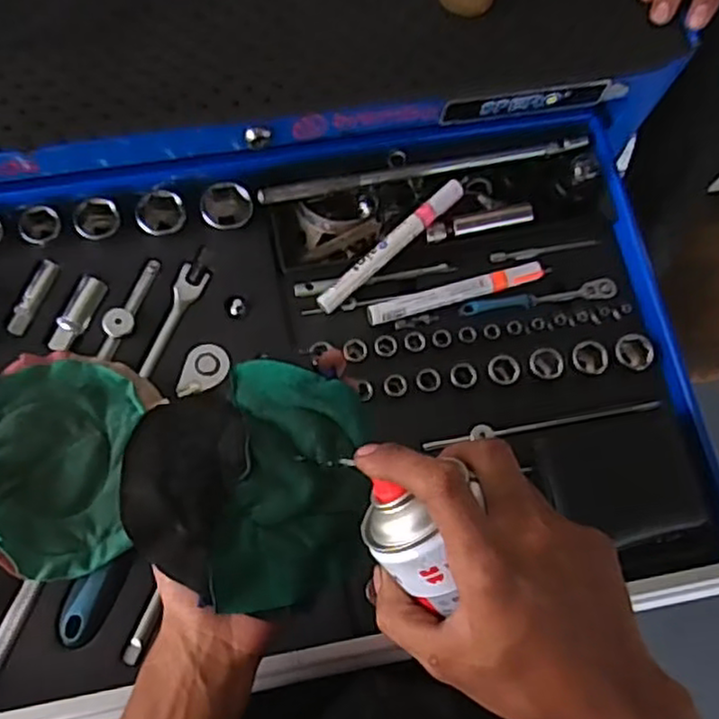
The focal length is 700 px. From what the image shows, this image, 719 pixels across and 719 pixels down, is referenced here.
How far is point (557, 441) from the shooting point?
1.781 feet

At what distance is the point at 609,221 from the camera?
63.5 centimetres

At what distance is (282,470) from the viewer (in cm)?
40.8

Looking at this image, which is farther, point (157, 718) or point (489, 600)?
point (157, 718)

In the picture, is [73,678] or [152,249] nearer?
[73,678]

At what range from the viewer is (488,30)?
1.971ft

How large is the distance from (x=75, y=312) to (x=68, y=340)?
23 millimetres

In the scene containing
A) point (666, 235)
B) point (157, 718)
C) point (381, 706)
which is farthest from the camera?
point (666, 235)

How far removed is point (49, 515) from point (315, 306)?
25.9 cm

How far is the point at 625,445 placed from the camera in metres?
0.55

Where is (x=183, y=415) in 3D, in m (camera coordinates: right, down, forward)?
(-0.110, 0.036, 0.427)

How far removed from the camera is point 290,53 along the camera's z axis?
56.7 cm

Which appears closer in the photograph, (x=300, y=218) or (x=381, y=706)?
(x=381, y=706)

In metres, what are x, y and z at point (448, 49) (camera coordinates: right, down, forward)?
(0.063, -0.227, 0.591)

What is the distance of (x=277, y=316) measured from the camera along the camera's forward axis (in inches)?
22.22

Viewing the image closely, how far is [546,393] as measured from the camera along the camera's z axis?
22.44 inches

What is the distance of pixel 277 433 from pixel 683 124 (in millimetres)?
949

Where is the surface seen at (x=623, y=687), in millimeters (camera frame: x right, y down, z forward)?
(120, 149, 308)

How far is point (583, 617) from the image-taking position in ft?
1.03

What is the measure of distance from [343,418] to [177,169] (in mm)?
278

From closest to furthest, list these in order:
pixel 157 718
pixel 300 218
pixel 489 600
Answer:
1. pixel 489 600
2. pixel 157 718
3. pixel 300 218

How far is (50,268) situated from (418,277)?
295mm

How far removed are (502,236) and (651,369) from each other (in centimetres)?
16.1
